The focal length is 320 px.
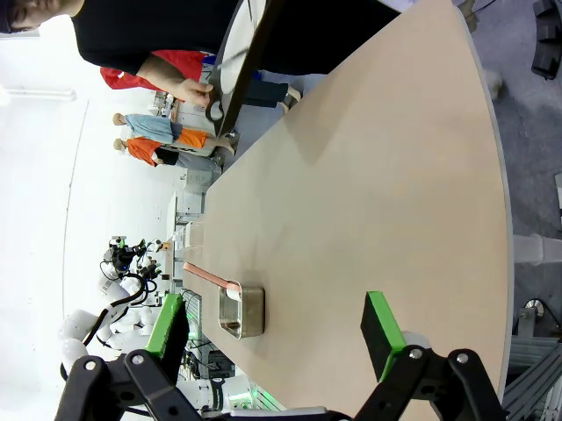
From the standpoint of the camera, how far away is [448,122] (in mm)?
292

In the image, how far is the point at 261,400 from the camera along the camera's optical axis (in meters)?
0.973

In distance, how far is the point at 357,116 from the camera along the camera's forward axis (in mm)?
436

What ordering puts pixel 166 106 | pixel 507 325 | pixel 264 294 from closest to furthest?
pixel 507 325 < pixel 264 294 < pixel 166 106

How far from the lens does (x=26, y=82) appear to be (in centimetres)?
289.9

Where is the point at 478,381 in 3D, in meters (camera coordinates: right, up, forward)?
(0.060, -0.050, 0.075)

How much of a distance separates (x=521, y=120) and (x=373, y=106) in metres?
0.925

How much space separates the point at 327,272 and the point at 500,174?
0.296 meters

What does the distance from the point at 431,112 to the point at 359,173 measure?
0.452 feet

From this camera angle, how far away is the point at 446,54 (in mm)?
289

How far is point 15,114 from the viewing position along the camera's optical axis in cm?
316.2

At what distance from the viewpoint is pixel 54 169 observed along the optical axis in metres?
3.581

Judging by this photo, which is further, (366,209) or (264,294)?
(264,294)

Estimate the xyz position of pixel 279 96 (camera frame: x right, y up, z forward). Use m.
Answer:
(-0.024, 0.980, 2.483)

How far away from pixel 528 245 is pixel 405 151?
0.612m

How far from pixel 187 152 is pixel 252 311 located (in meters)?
4.227

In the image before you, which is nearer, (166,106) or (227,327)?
(227,327)

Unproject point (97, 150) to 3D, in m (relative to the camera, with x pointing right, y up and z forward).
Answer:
(-2.702, 0.963, 4.027)

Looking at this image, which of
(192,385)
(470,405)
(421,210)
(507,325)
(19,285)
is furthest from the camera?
(19,285)

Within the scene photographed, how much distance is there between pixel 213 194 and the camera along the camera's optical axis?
1.198 meters

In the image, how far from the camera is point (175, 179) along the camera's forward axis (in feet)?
15.716

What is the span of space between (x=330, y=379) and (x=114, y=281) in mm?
1103

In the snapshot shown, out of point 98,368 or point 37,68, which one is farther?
point 37,68
